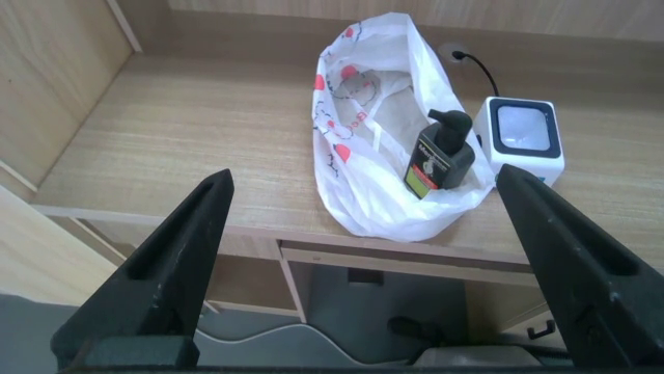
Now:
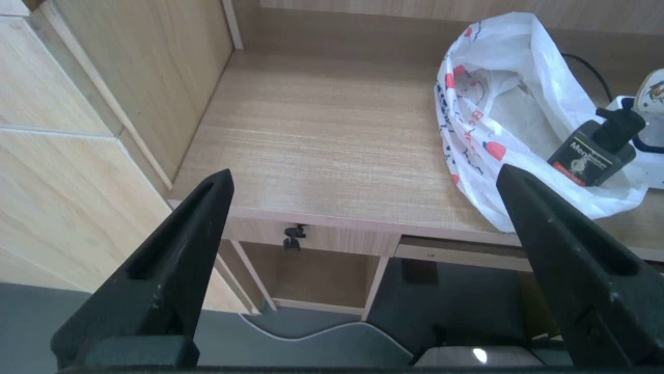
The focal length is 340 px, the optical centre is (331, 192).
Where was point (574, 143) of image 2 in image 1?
[420, 145]
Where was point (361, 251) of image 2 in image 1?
[249, 255]
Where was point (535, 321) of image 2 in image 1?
[474, 322]
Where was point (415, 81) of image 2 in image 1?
[308, 83]
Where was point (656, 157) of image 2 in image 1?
[515, 158]
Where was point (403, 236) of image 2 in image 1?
[277, 240]
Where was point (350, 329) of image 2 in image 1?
[290, 331]
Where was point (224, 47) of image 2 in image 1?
[119, 49]
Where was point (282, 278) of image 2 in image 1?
[219, 280]
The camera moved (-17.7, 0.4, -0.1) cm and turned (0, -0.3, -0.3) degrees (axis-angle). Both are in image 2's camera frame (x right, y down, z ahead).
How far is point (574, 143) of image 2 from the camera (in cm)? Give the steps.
In image 1: (420, 145)
Lens distortion: small
With the camera's turn undone = (420, 145) rotated by (0, 0.3, 0.3) degrees = (422, 145)
Parallax in x = 422 - 574 = -152 px
Pixels from centre = 422 - 331 = 91 px
Depth = (focal length * move right - pixels from centre * move ahead) / parallax = (340 * (-17.7) - 91 * (-0.1)) / (-152) = (-6018 - (-9.1)) / (-152) = -6008.9 / (-152) = 39.5 cm
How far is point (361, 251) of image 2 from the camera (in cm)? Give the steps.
In image 1: (249, 255)
Lens distortion: small
With the camera's turn undone = (249, 255) rotated by (0, 0.3, 0.3) degrees = (251, 254)
Parallax in x = 251 - 361 = -110 px
Pixels from centre = 251 - 331 = -80 px
Depth = (focal length * move right - pixels from centre * move ahead) / parallax = (340 * (-17.7) - (-80) * (-0.1)) / (-110) = (-6018 - 8) / (-110) = -6026 / (-110) = 54.8 cm
